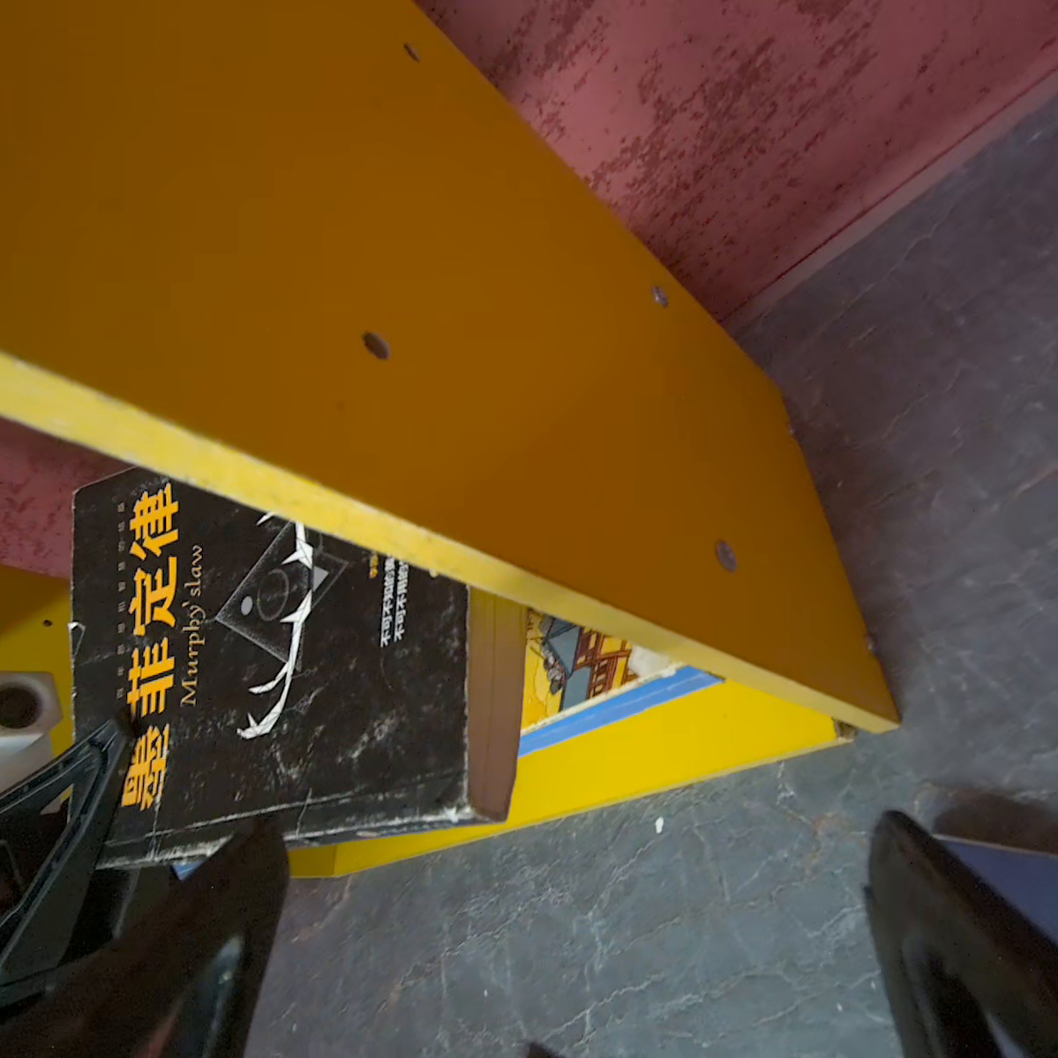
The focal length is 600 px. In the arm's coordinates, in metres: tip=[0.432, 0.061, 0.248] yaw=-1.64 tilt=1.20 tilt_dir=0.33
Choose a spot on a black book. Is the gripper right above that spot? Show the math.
Black book: pixel (315, 678)
Where the gripper would land: (980, 887)
Gap right in the image: about -0.098 m
Gap up in the image: about 0.049 m
Image right, in the arm's axes = (cos(yaw), sin(yaw)) = (cos(-1.64), sin(-1.64)) = (-0.069, -0.998)
Image up, in the arm's axes = (-sin(yaw), cos(yaw)) = (0.998, -0.069)
Move = gap right * image right + gap up * image up = -0.098 * (-0.069, -0.998) + 0.049 * (0.998, -0.069) = (0.056, 0.094) m
New position = tip + move = (0.432, 0.061) + (0.056, 0.094) = (0.488, 0.155) m
Distance to move = sqrt(0.056^2 + 0.094^2) = 0.109 m
Lined up (within 0.02 m)? 0.109 >= 0.02, so no
